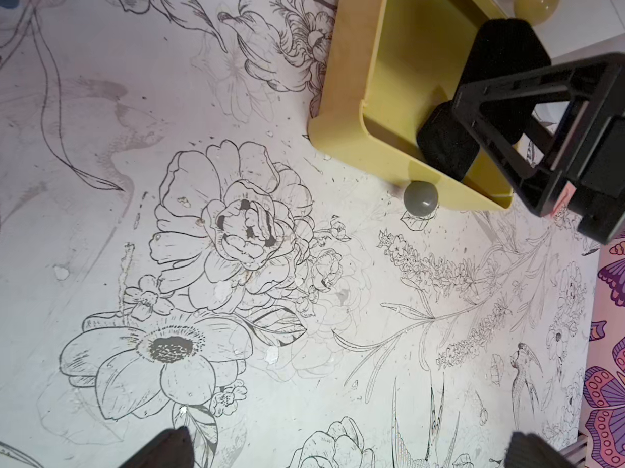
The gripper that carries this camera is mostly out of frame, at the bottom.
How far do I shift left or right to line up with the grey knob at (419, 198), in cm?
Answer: 5.4cm to the right.
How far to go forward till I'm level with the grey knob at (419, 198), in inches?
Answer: Estimated 7.9in.
